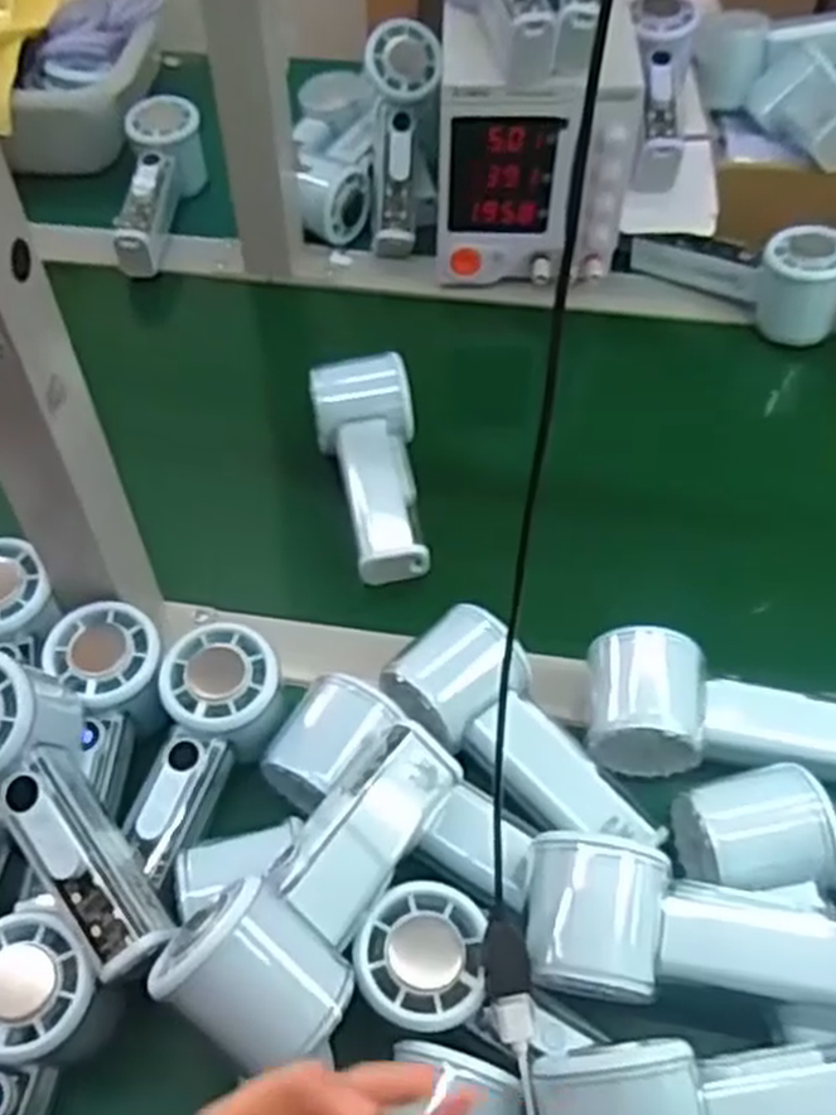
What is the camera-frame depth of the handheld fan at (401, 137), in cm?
73.1
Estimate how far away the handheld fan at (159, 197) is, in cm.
77.0
